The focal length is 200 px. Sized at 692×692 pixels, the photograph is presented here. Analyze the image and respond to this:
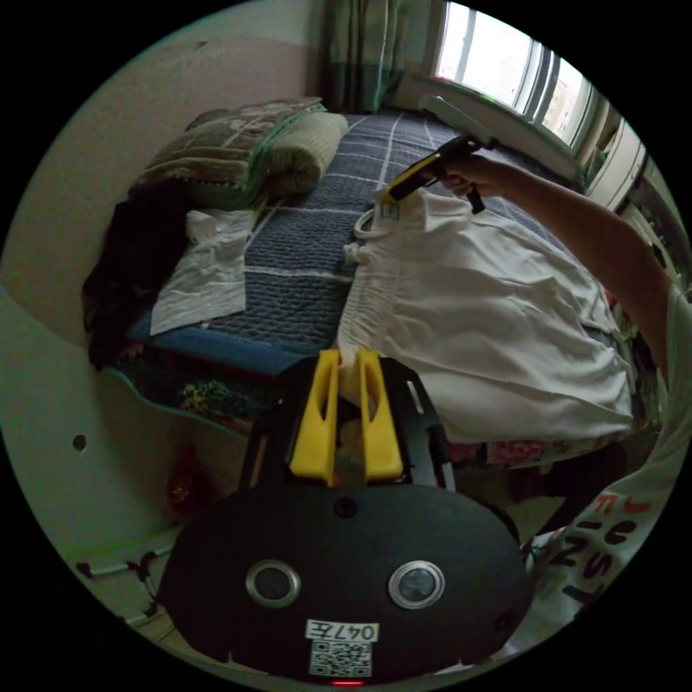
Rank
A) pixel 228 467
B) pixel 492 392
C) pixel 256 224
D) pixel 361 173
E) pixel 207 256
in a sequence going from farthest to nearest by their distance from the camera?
pixel 228 467 → pixel 361 173 → pixel 256 224 → pixel 207 256 → pixel 492 392

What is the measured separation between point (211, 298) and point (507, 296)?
42.5cm

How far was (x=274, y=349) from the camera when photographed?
216 mm

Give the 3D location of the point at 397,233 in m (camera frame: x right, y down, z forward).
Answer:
(0.076, -0.179, 0.275)

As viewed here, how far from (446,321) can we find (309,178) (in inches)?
14.13

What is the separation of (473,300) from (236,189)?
407 millimetres

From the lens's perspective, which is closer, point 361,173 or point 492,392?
point 492,392

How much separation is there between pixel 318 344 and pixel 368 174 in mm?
459

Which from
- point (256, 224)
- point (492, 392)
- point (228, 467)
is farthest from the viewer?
point (228, 467)

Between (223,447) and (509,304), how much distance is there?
3.039 feet

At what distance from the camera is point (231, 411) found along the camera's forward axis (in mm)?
206

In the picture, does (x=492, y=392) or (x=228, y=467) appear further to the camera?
(x=228, y=467)

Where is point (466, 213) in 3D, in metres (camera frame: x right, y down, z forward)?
(0.243, -0.284, 0.319)

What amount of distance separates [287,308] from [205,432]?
2.399ft

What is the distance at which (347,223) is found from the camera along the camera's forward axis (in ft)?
0.99

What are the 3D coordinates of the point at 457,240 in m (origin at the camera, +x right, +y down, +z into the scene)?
(0.184, -0.186, 0.283)

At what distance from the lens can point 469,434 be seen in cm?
19.6

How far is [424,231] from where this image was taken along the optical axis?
27.2 cm

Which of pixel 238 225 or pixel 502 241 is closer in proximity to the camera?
pixel 238 225

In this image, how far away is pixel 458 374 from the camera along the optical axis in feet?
0.68

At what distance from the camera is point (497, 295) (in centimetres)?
24.1

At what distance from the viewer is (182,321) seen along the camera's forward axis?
0.21 metres

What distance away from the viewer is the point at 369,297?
23.7 cm
